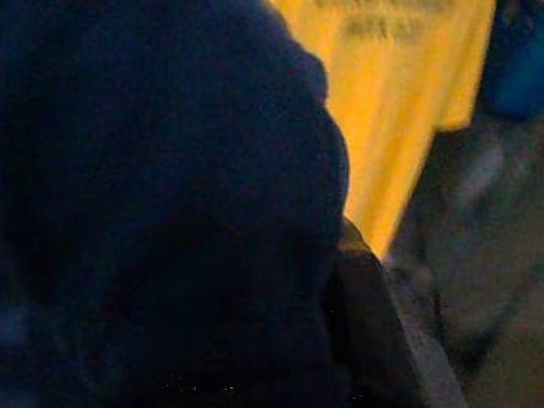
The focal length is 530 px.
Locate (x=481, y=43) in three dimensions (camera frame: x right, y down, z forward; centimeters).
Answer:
(32.2, -24.8, 83.1)

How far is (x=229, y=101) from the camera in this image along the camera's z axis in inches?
2.42

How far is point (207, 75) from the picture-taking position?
0.062 m

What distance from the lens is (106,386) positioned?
0.059 m

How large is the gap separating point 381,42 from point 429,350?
68.5cm

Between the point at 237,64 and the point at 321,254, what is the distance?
0.025m

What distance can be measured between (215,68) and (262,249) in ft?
0.073

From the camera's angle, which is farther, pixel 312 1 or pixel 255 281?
pixel 312 1

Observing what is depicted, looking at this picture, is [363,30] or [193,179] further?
[363,30]

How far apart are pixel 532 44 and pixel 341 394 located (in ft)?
3.379

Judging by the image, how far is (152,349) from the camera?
2.32 inches

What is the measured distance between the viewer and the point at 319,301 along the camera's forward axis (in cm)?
6.4

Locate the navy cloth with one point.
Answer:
(71,215)

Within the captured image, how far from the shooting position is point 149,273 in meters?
0.060

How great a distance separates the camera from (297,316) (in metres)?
0.060

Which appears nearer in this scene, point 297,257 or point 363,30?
point 297,257

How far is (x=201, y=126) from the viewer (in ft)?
0.199

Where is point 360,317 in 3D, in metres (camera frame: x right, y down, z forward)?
(0.011, 0.014, 0.063)
